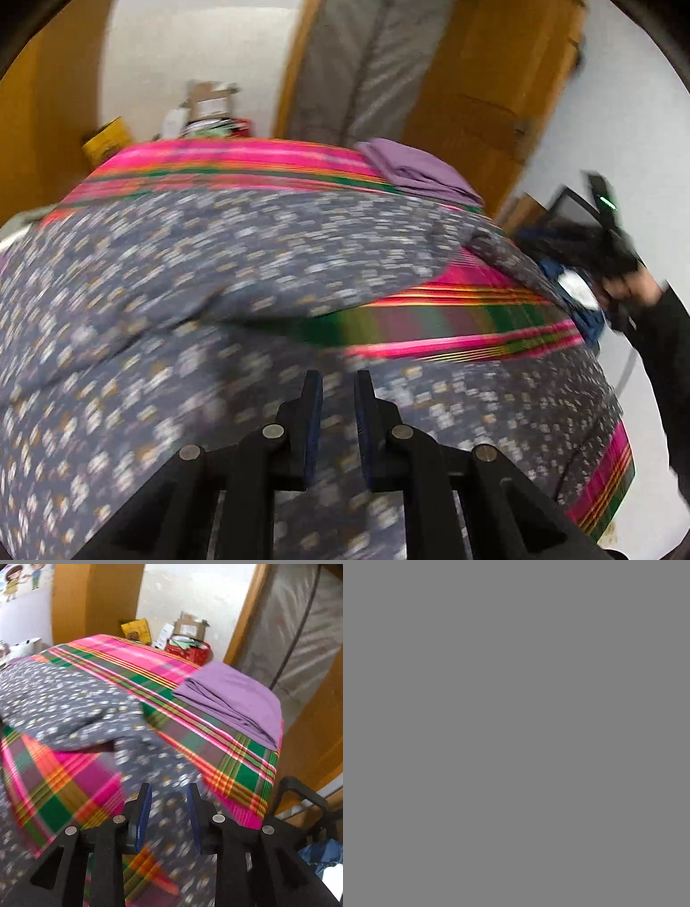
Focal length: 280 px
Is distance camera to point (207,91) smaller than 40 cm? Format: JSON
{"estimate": false}
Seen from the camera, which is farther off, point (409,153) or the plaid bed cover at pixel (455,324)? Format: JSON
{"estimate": "point (409,153)"}
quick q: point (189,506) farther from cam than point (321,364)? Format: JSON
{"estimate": false}
